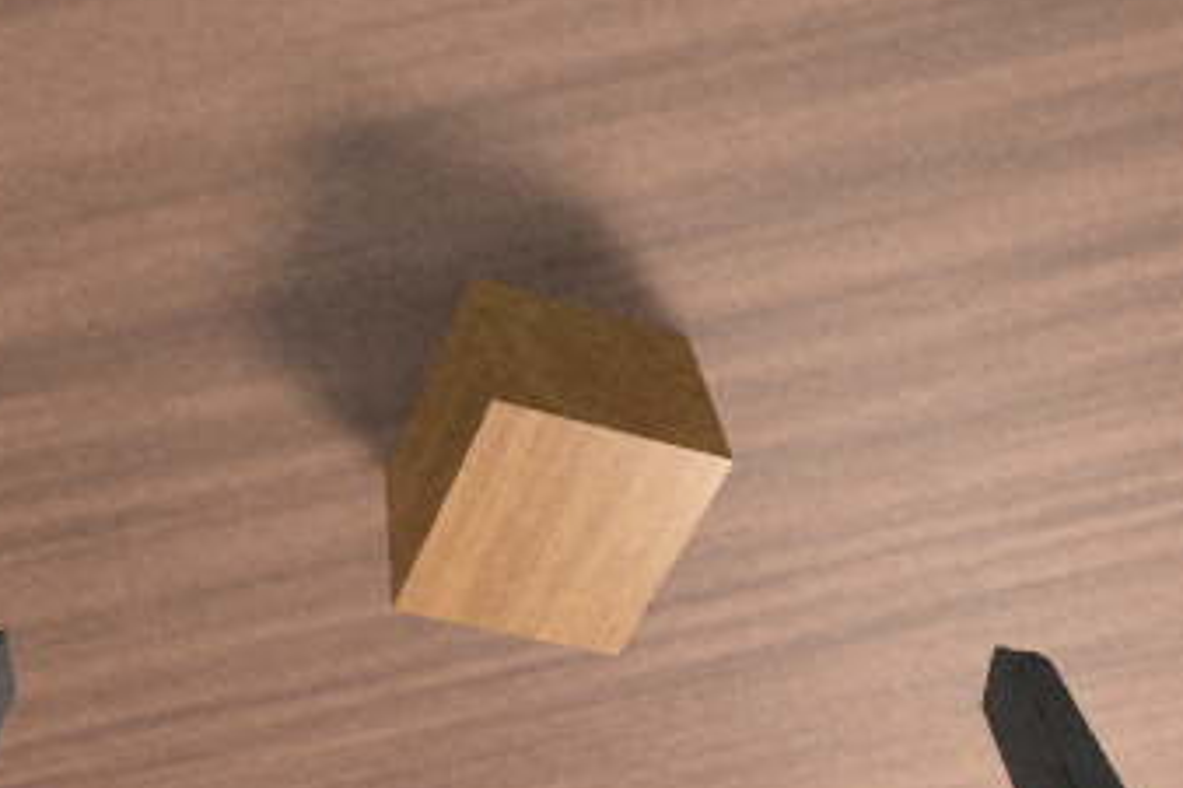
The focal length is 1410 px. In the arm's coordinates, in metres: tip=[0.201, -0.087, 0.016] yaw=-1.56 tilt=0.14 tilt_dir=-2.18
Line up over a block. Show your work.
Block: pixel (551, 471)
Spot straight below the gripper: (452, 320)
Offset right in the image: about 0.009 m
Offset up in the image: about -0.003 m
Image right, in the arm's axes = (cos(yaw), sin(yaw)) = (cos(-1.56), sin(-1.56)) = (0.011, -1.000)
Image up, in the arm's axes = (-sin(yaw), cos(yaw)) = (1.000, 0.011)
Move = offset right * image right + offset up * image up = 0.009 * (0.011, -1.000) + (-0.003) * (1.000, 0.011) = (-0.003, -0.009) m
Goal = tip + move = (0.201, -0.087) + (-0.003, -0.009) = (0.198, -0.096) m
Distance to move = sqrt((-0.003)^2 + (-0.009)^2) = 0.009 m
Lined up before the move (within 0.02 m)? 0.009 < 0.02, so yes
